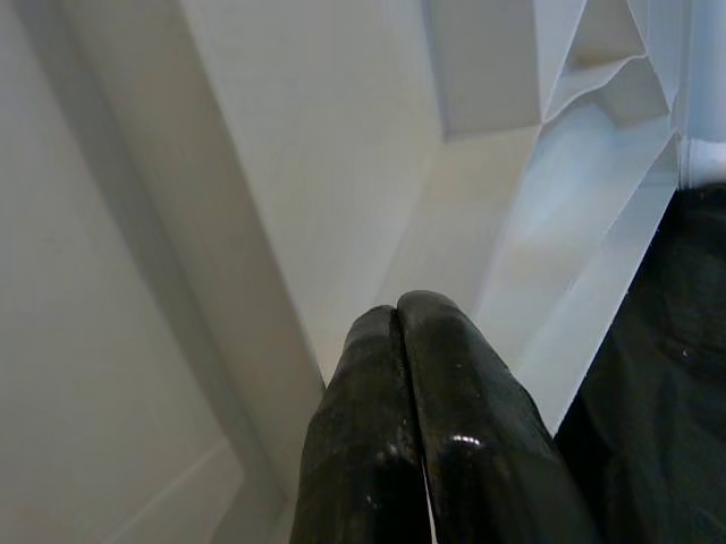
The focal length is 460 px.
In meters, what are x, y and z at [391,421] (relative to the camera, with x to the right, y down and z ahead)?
(0.004, 0.021, 0.061)

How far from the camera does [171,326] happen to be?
0.303 ft

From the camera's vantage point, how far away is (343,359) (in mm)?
69

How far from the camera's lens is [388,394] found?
0.209 ft

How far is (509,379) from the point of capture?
69 millimetres

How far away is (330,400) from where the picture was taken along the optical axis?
63 mm

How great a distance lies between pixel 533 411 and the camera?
6.3cm

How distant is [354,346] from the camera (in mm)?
70

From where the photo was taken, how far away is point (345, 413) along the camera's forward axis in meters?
0.061

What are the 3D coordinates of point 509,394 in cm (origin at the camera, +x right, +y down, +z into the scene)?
(2.1, 1.8, 6.5)
